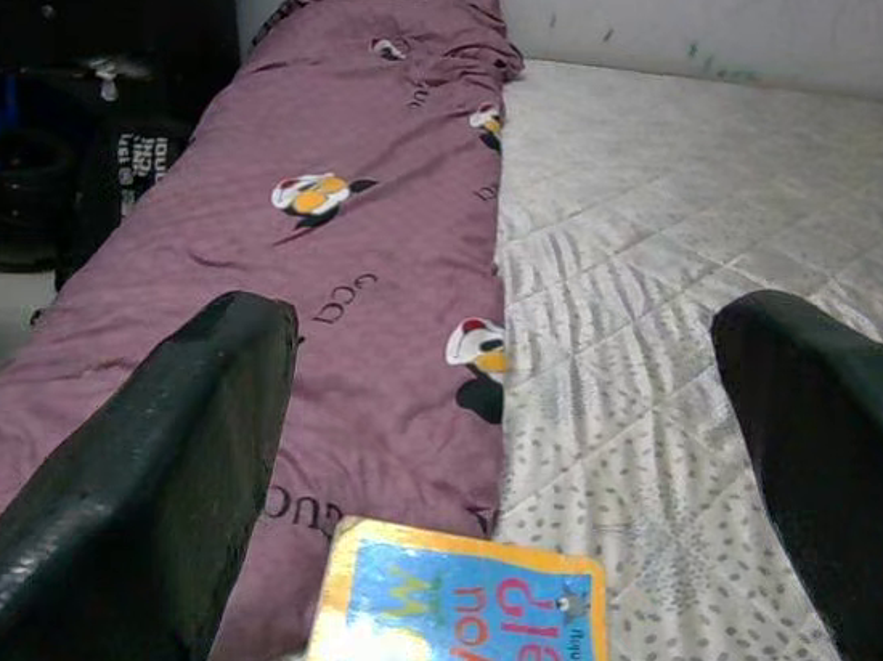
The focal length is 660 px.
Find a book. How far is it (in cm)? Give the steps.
Pixel: (458, 616)
Edges: (321, 592), (604, 592)
Apparent size = 604 - 321 = 283 px
Real size ~ 18.1 cm
Depth = focal length * real size / apparent size = 660 * 18.1 / 283 = 42.2 cm
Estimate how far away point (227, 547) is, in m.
0.076
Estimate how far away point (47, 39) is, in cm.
104.8
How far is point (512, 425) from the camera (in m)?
0.560
